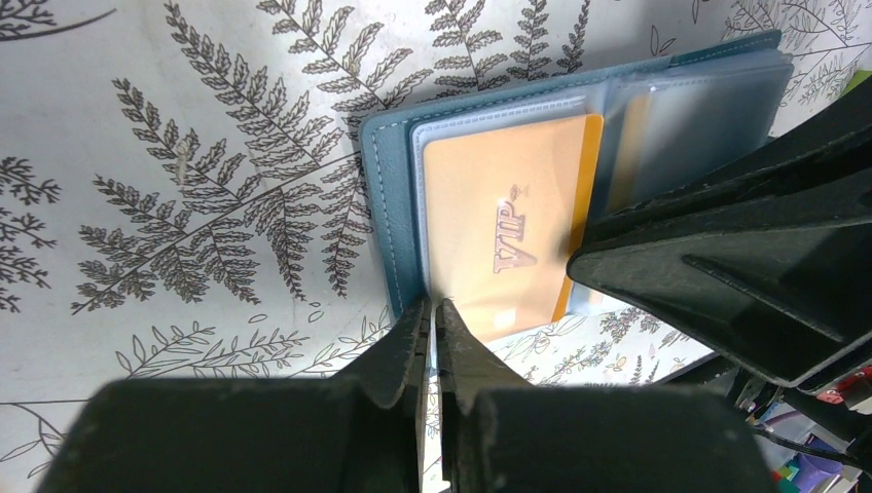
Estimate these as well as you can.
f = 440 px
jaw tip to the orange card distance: 3.8cm
